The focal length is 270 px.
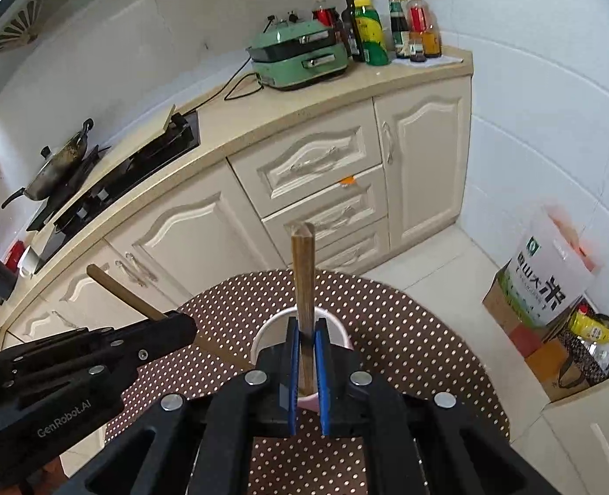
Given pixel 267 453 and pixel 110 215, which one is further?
pixel 110 215

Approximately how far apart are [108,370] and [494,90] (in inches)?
38.45

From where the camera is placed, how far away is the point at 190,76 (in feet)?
2.726

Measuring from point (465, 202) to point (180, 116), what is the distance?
115.6 cm

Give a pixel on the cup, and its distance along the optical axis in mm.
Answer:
(275, 324), 219 mm

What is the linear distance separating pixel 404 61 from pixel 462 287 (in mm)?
877

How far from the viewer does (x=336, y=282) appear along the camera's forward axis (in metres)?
0.348

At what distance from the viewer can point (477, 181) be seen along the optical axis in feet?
2.896

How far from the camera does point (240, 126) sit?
0.596 metres

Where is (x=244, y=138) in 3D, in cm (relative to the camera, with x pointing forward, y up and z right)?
(56.3, 24.5, -13.4)

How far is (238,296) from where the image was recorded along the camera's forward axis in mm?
379

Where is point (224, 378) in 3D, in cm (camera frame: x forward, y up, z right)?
(30.1, -16.4, -10.1)

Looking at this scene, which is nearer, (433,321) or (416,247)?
(433,321)

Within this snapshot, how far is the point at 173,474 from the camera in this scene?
4.2 centimetres

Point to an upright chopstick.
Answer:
(304,271)

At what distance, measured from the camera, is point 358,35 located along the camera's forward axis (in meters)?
0.640

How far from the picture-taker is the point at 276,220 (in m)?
0.761

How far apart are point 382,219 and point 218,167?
0.591 m

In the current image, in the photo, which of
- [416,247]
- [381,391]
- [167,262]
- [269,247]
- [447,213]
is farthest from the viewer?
[416,247]
